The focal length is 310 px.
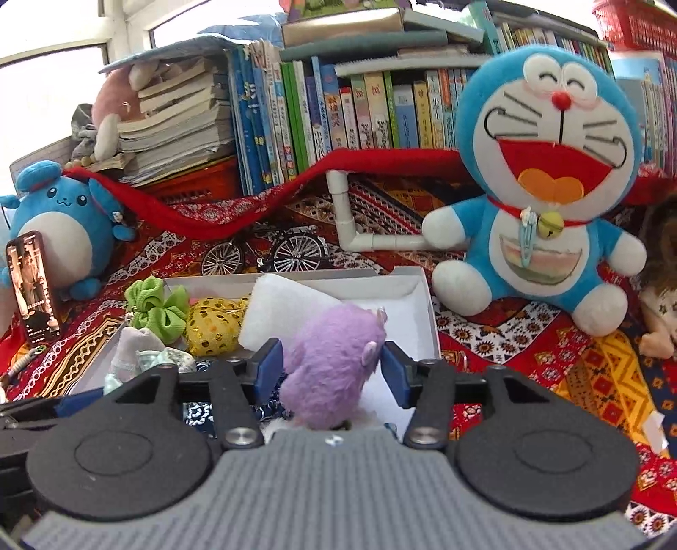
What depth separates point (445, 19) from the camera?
0.284 meters

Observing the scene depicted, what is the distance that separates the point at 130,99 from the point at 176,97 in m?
0.108

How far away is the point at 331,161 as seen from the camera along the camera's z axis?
35.6 centimetres

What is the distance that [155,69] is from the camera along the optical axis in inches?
13.72

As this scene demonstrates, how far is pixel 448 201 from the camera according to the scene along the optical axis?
0.379 meters

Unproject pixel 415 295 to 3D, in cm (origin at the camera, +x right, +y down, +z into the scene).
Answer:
(7.6, 2.4, 28.9)

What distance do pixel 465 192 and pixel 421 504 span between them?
375mm

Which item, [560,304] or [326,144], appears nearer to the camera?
[560,304]

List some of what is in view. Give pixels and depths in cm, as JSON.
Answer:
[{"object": "shallow white cardboard box", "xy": [427, 305], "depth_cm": 25.6}, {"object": "big blue-and-white cat plush", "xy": [545, 191], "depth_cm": 19.4}]

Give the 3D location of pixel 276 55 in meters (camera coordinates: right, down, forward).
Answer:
(-0.074, -0.277, 0.336)

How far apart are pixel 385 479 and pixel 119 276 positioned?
550 mm

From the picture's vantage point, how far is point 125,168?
0.396m

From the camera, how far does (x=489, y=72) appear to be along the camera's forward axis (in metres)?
0.188

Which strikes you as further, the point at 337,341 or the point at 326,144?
the point at 326,144

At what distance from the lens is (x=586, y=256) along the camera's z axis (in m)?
0.208

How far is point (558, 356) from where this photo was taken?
0.677 ft

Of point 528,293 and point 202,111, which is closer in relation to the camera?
point 528,293

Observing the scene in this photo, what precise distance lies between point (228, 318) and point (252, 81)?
29.5 cm
